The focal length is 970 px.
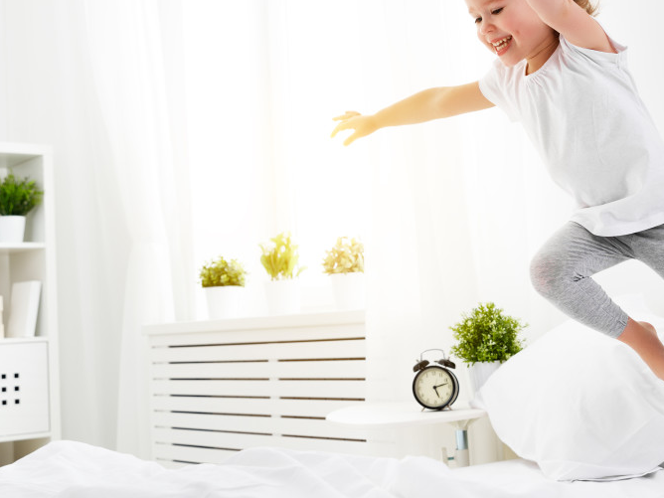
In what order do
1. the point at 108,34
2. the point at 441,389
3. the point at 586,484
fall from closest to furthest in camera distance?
the point at 586,484 < the point at 441,389 < the point at 108,34

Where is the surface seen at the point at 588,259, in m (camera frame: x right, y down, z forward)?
(0.44, 0.02, 1.64)

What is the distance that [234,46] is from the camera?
3.81 metres

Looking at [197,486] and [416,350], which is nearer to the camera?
[197,486]

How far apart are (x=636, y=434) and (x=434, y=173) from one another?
3.08ft

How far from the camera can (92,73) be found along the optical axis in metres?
3.60

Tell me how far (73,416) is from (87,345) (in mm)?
324

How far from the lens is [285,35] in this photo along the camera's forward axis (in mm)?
3811

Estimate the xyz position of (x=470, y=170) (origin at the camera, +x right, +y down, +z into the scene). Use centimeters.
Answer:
(35, -20, 247)

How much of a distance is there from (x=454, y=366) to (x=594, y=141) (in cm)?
75

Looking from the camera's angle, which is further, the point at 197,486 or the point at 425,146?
the point at 425,146

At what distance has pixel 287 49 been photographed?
381cm

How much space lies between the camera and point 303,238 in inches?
145

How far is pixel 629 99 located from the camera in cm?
165

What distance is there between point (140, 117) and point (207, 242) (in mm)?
527

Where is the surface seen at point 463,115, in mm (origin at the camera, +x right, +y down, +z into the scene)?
(341, -345, 2504)

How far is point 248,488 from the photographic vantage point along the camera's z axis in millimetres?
1192

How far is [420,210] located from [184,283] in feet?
4.39

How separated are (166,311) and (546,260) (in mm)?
1984

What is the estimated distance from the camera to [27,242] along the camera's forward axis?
3674 millimetres

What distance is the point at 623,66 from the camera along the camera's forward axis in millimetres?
1676

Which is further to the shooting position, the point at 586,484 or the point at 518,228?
the point at 518,228

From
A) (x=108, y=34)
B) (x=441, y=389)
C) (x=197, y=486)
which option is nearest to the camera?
(x=197, y=486)
